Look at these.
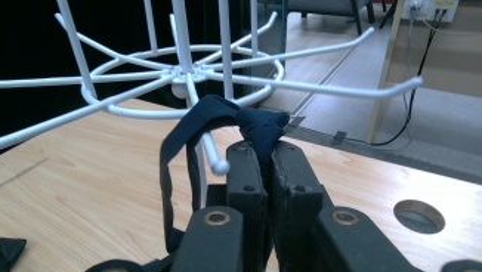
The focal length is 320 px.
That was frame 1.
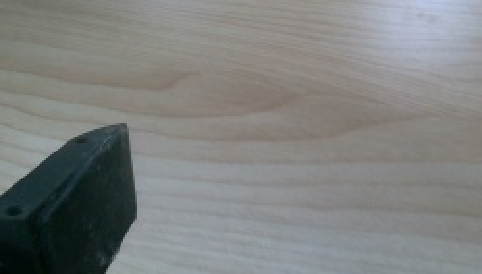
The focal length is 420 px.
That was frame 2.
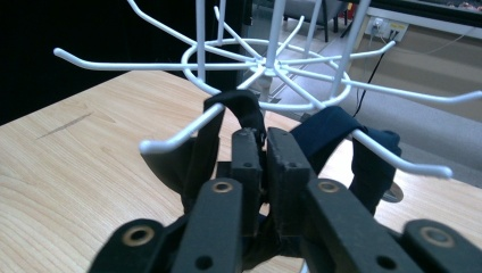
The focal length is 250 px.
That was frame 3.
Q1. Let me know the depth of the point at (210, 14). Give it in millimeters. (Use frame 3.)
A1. Approximately 1220 mm.

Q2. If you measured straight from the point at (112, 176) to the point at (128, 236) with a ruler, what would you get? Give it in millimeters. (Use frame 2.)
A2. About 76 mm.

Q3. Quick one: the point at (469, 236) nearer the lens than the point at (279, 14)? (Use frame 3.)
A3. nope

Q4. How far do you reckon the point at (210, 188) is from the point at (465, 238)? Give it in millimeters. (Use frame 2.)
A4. 95 mm or so.

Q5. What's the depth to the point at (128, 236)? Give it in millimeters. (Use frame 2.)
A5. Around 159 mm.

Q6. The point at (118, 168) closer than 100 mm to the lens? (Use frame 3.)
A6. nope

